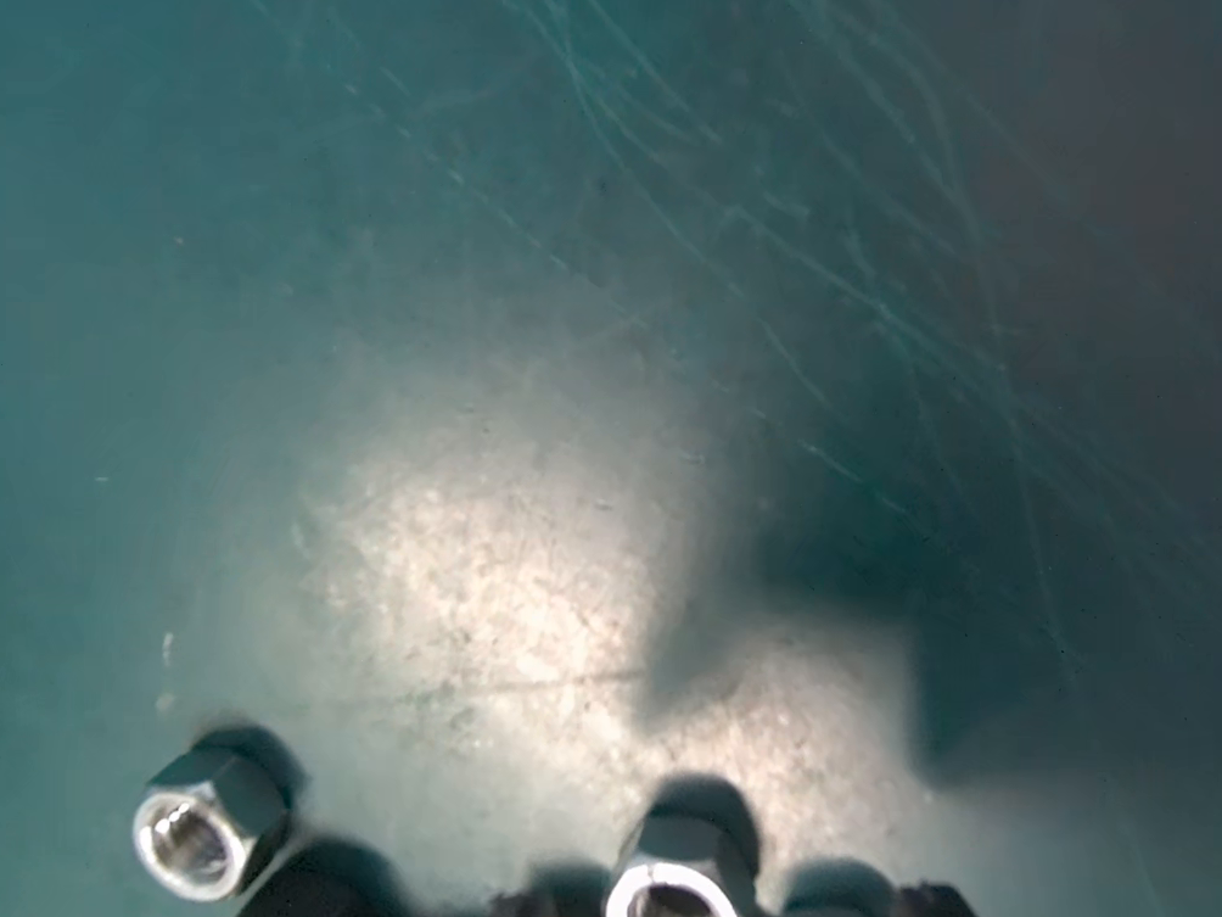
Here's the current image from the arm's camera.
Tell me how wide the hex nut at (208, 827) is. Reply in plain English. Probably around 2.0 centimetres.
